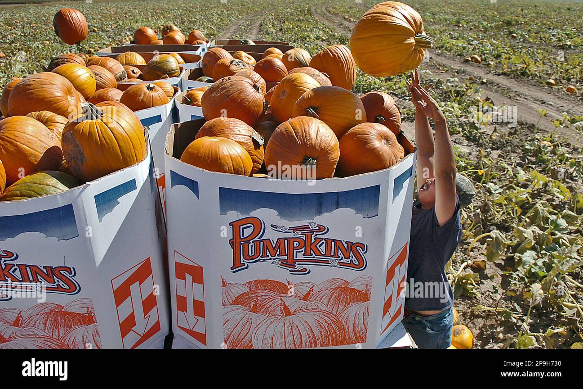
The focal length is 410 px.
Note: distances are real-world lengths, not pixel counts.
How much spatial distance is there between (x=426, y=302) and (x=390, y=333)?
0.50 meters

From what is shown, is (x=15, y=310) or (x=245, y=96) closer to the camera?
(x=15, y=310)

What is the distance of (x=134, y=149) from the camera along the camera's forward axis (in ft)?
7.15

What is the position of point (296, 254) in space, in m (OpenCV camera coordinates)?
(0.03, 0.29, 1.98)

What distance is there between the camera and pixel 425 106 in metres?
2.48

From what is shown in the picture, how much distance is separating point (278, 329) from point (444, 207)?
1.29 meters

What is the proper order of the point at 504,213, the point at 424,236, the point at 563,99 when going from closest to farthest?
the point at 424,236, the point at 504,213, the point at 563,99

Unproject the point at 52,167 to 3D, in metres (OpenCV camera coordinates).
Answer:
(-1.34, -0.15, 2.27)

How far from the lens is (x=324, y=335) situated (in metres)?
2.19

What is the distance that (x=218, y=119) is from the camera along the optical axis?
248 centimetres

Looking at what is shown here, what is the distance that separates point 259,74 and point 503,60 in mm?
13386

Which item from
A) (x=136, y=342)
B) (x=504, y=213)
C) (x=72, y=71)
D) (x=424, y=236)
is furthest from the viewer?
(x=504, y=213)

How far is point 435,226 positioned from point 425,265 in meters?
0.28

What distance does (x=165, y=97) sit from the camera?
11.7 feet

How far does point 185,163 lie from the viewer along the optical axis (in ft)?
6.47

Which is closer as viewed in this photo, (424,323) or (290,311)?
(290,311)

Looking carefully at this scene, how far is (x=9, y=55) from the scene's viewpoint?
14.7 meters

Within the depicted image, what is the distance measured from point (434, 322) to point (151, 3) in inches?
2825

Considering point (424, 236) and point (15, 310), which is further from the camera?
point (424, 236)

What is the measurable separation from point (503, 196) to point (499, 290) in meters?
1.46

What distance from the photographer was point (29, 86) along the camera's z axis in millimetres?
2944

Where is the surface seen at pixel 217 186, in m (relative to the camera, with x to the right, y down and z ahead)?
(-0.34, -0.04, 1.87)

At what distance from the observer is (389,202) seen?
80.3 inches
